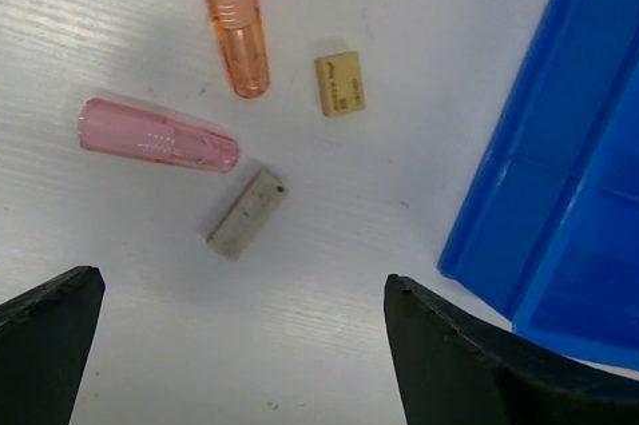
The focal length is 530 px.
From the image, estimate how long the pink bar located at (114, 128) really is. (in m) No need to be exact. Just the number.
0.09
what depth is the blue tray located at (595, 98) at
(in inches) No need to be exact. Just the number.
10
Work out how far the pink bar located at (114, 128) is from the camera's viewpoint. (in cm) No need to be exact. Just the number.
27
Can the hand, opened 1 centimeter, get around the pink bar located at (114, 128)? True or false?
False
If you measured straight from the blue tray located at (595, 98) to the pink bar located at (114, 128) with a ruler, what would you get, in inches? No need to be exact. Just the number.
10
